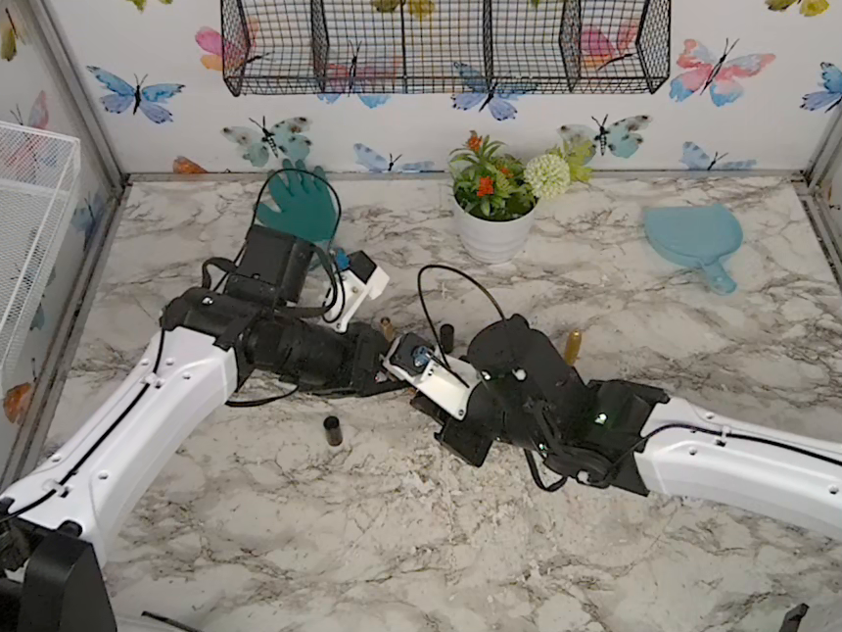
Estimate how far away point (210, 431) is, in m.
0.949
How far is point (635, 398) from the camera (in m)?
0.595
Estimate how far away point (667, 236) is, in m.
1.145
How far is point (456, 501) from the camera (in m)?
0.891
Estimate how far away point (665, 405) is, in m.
0.577
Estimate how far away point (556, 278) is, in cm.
110.0
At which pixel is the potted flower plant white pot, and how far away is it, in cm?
(496, 194), 100.5 cm
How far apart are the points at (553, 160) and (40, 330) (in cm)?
77.4
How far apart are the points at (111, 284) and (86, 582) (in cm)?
74.8
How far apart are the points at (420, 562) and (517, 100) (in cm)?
69.2
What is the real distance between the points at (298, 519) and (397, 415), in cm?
17.6
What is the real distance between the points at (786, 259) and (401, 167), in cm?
63.0
